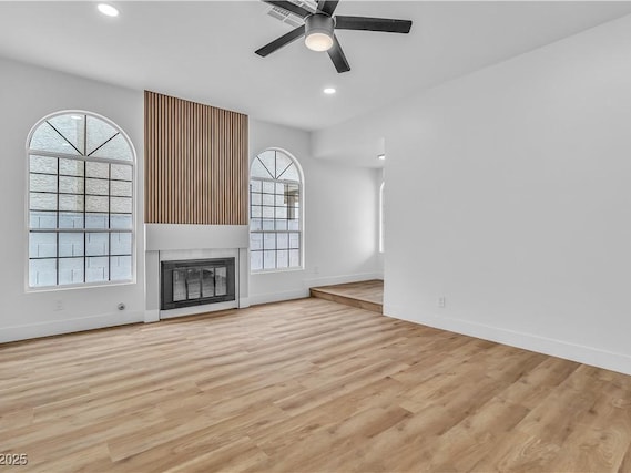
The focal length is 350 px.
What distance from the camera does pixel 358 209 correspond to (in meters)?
7.49

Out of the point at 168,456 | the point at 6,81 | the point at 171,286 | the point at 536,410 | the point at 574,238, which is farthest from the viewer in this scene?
the point at 171,286

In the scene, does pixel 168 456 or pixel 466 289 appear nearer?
pixel 168 456

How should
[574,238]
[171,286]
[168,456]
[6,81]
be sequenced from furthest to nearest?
[171,286] → [6,81] → [574,238] → [168,456]

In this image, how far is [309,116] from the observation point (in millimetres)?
5748

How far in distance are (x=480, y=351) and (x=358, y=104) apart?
3.68m

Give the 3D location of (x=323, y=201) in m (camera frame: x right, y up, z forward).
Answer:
(0.16, 0.70, 6.84)

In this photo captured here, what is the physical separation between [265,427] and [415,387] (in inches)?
49.2

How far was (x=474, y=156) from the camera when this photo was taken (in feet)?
13.4

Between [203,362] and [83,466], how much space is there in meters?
1.48

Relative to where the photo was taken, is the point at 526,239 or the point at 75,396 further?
the point at 526,239

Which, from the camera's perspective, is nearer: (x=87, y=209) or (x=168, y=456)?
(x=168, y=456)

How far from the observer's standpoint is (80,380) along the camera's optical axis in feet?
9.71

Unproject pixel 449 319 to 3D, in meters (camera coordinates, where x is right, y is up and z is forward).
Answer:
(1.67, -1.04, 4.31)

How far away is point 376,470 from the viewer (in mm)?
1812

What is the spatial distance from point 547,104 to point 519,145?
448mm

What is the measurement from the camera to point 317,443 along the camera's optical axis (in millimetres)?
2051

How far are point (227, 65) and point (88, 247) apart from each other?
2.90 meters

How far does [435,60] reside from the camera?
379 centimetres

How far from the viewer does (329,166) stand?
274 inches

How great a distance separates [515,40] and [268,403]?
4.01 metres

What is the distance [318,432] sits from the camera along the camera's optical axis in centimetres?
216

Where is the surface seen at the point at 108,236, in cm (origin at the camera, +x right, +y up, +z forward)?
(-277, 0, 468)
